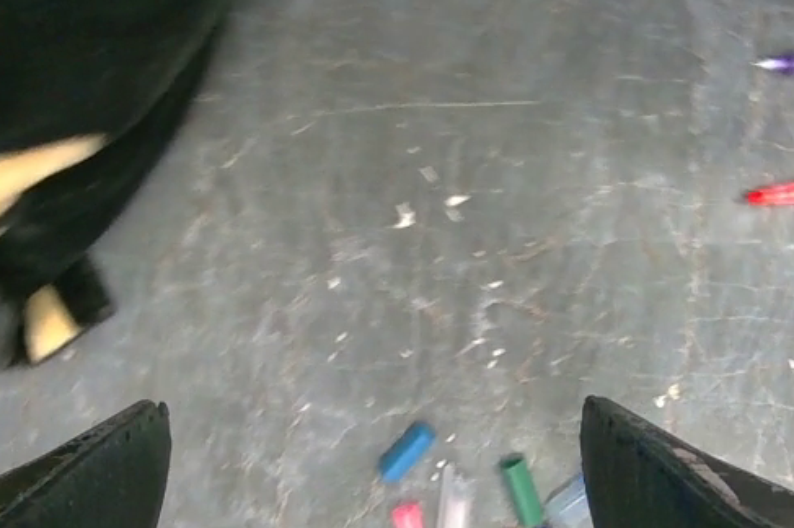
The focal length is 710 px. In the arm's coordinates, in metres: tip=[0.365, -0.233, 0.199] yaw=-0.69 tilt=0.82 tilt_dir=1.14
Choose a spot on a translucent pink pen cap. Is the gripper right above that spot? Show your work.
Translucent pink pen cap: at (411, 510)
Going straight down, the gripper lands at: (480, 327)
Gap right in the image ≈ -0.032 m
Gap up in the image ≈ -0.089 m
Image right, in the arm's axes = (cos(yaw), sin(yaw)) = (cos(-0.69), sin(-0.69)) = (0.771, -0.637)
Image up, in the arm's axes = (-sin(yaw), cos(yaw)) = (0.637, 0.771)
Move = gap right × image right + gap up × image up = -0.032 × (0.771, -0.637) + (-0.089) × (0.637, 0.771) = (-0.081, -0.048) m
New position = tip + move = (0.365, -0.233) + (-0.081, -0.048) = (0.284, -0.281) m
Length of the move = √((-0.081)² + (-0.048)²) = 0.094 m
Lined up (within 0.02 m)? 0.094 ≥ 0.02, so no
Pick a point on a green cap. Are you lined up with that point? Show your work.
Green cap: at (520, 486)
Going straight down, the gripper lands at: (480, 327)
Gap right in the image ≈ 0.019 m
Gap up in the image ≈ -0.074 m
Image right, in the arm's axes = (cos(yaw), sin(yaw)) = (cos(-0.69), sin(-0.69)) = (0.771, -0.637)
Image up, in the arm's axes = (-sin(yaw), cos(yaw)) = (0.637, 0.771)
Move = gap right × image right + gap up × image up = 0.019 × (0.771, -0.637) + (-0.074) × (0.637, 0.771) = (-0.032, -0.069) m
New position = tip + move = (0.365, -0.233) + (-0.032, -0.069) = (0.333, -0.302) m
Length of the move = √((-0.032)² + (-0.069)²) = 0.076 m
Lined up (within 0.02 m)? 0.076 ≥ 0.02, so no
